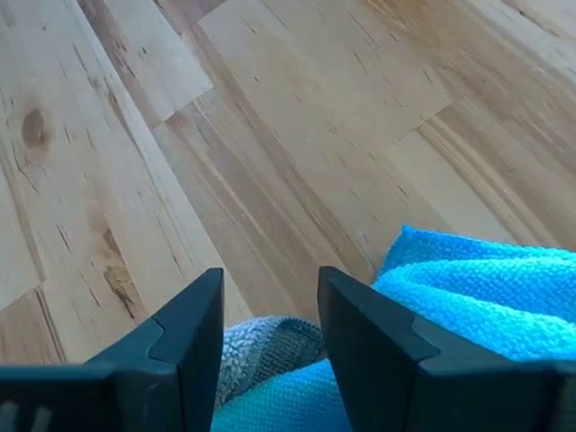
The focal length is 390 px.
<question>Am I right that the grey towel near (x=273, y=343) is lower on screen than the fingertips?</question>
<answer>yes</answer>
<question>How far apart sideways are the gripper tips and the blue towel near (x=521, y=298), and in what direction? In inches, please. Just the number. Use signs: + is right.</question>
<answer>3.0</answer>
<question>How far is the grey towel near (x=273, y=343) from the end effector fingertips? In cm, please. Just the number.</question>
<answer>4.2</answer>
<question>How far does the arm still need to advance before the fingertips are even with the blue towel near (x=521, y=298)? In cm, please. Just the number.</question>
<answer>0.8</answer>
